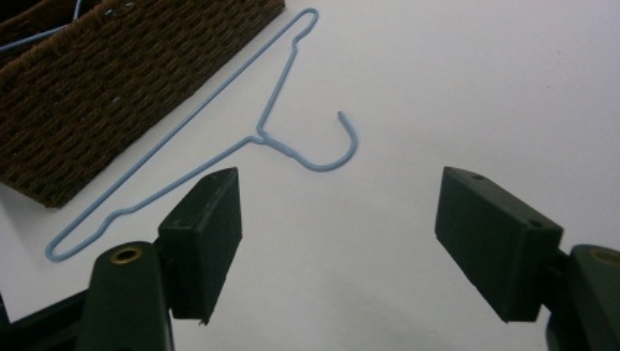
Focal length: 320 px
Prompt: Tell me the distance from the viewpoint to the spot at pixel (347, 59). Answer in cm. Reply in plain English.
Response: About 32.2 centimetres from the camera.

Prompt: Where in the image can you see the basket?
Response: (110, 72)

